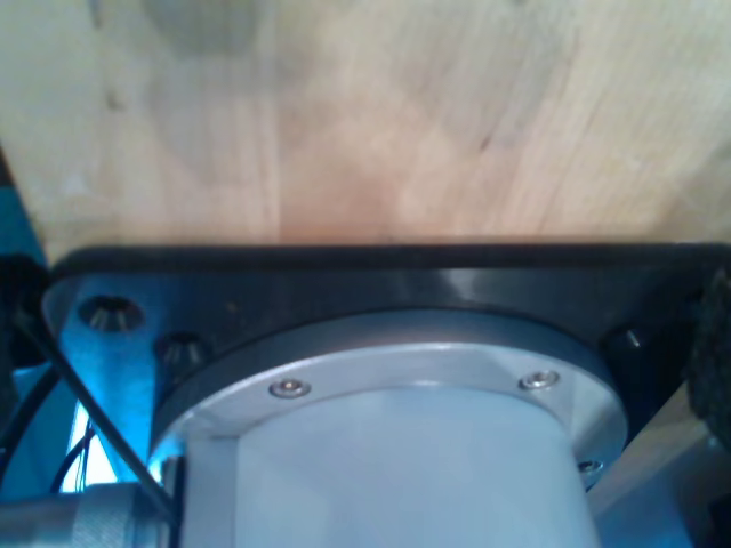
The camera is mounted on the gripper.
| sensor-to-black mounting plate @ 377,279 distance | 12.9 centimeters |
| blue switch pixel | not found |
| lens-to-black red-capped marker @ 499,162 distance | no black red-capped marker in view |
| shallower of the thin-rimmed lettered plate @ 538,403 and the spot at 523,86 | not found |
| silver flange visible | yes |
